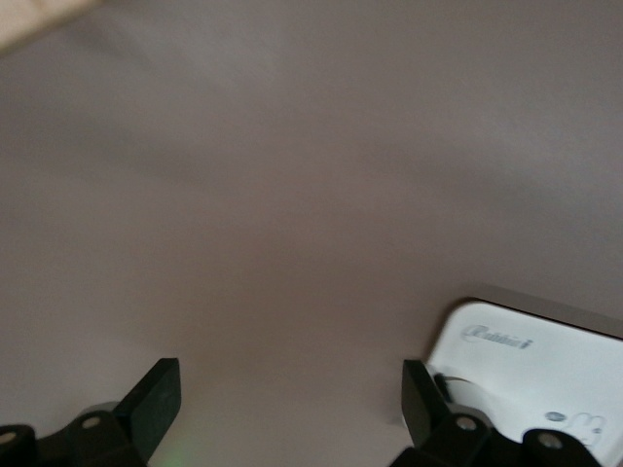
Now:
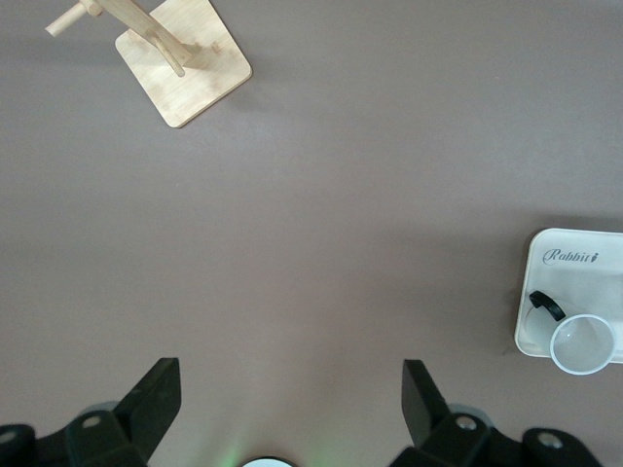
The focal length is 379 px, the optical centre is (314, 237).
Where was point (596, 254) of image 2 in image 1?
[528, 341]
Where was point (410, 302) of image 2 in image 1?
[289, 347]
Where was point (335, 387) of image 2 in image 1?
[188, 417]
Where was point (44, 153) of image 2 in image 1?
out of view
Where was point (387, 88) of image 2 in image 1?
[303, 63]
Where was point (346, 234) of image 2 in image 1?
[218, 253]
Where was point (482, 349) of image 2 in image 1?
[366, 414]
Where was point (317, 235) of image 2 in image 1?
[181, 246]
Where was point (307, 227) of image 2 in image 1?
[168, 233]
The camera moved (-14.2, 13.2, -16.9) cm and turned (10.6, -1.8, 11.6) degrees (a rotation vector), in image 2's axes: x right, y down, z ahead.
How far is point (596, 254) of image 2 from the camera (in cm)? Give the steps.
Match in image 1: (528, 341)
Lens distortion: small
With the camera's turn undone = (528, 341) rotated by (-10.6, 1.8, -11.6) degrees = (583, 372)
Parallax in y = 372 - 254 = 118 px
Pixels from centre = 372 - 237 = 135 px
Depth = (focal length × move down - pixels from centre × move ahead) / parallax = (379 × 13.2 - 135 × (-16.9)) / 118 = (5002.8 - (-2281.5)) / 118 = 7284.3 / 118 = 61.7 cm
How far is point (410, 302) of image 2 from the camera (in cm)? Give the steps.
Match in image 1: (289, 347)
Lens distortion: small
With the camera's turn undone = (289, 347) rotated by (-10.6, 1.8, -11.6) degrees = (331, 430)
Parallax in y = 430 - 302 = 128 px
Pixels from centre = 430 - 237 = 193 px
Depth = (focal length × move down - pixels from centre × move ahead) / parallax = (379 × 13.2 - 193 × (-16.9)) / 128 = (5002.8 - (-3261.7)) / 128 = 8264.5 / 128 = 64.6 cm
